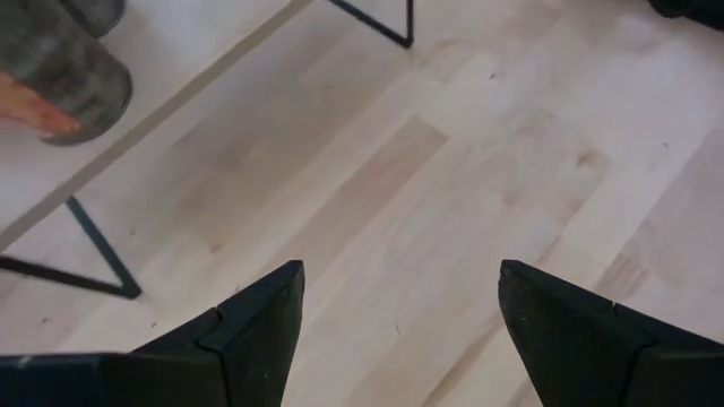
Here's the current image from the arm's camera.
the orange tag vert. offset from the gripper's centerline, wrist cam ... Up: 3.7 centimeters
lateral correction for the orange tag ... Left: 20.8 centimeters
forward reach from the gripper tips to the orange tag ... 12.2 centimeters
